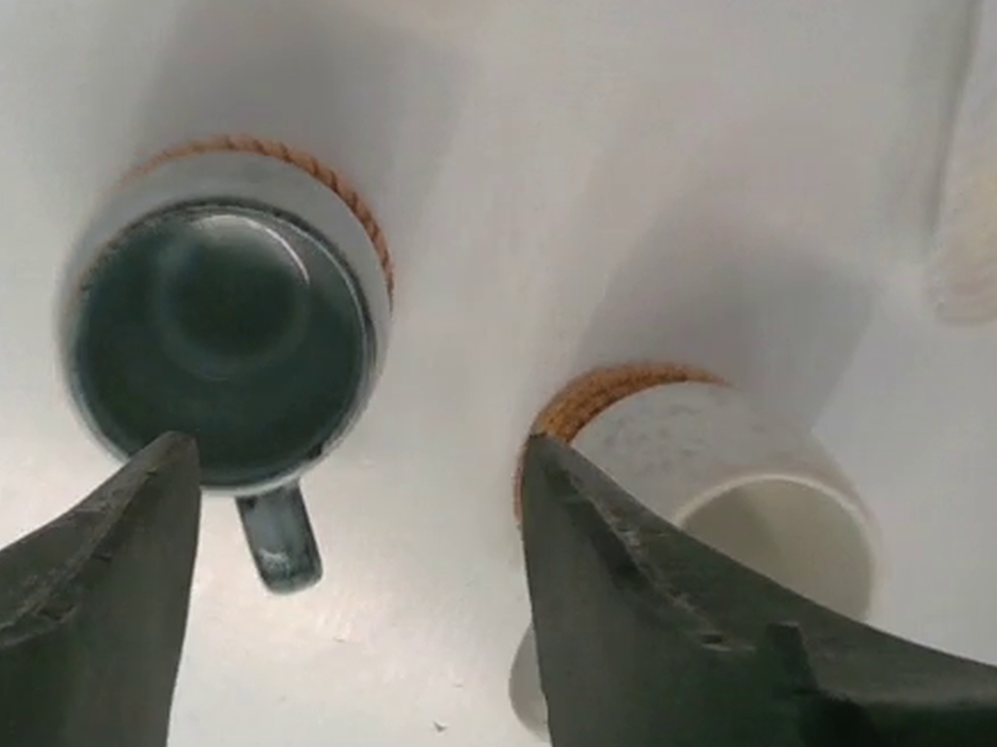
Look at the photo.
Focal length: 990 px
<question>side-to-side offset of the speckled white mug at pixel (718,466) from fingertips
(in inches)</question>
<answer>4.0 to the right</answer>
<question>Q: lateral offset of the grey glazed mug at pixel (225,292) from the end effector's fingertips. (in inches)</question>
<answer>1.4 to the left</answer>
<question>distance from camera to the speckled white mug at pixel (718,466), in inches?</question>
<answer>11.1</answer>
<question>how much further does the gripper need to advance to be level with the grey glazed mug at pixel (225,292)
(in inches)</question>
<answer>3.6</answer>
